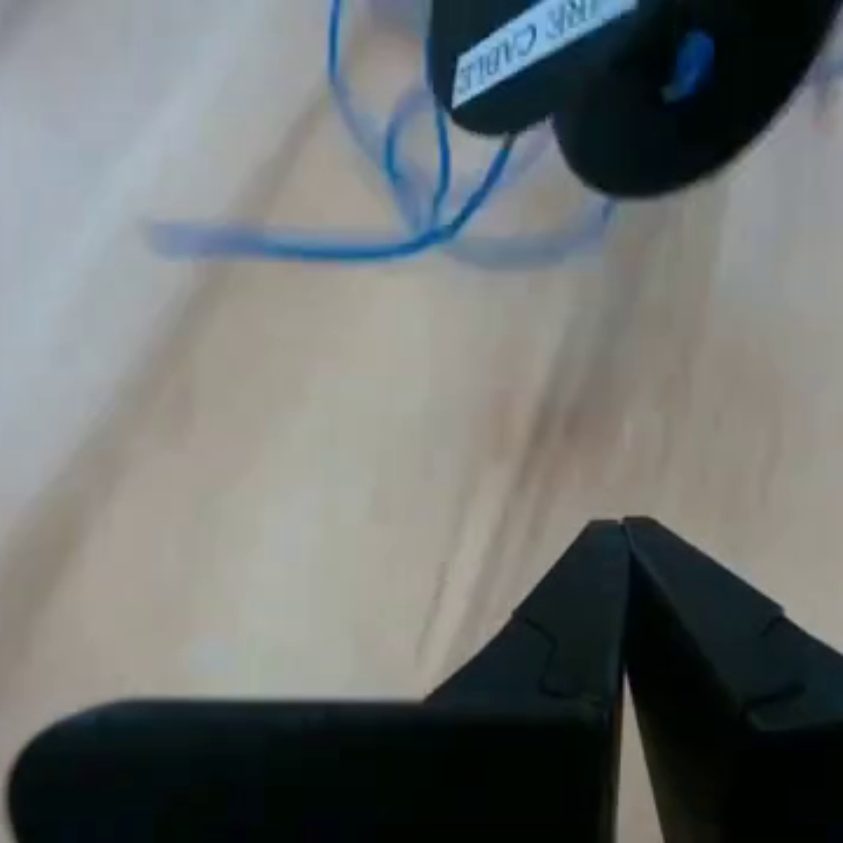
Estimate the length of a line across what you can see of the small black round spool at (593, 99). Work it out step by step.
Real size ≈ 6.0 cm
Endpoints: (441, 99), (787, 99)
Size in pixels = 787 - 441 = 346 px
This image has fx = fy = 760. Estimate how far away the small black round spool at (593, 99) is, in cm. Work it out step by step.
Distance from the camera = focal length · real size / size in pixels = 760 · 6.0 / 346 = 13.2 cm
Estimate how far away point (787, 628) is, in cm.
7.0
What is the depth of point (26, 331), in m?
0.21
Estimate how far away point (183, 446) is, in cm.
19.9
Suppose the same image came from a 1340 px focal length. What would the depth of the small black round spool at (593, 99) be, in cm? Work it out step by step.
Distance from the camera = focal length · real size / size in pixels = 1340 · 6.0 / 346 = 23.2 cm
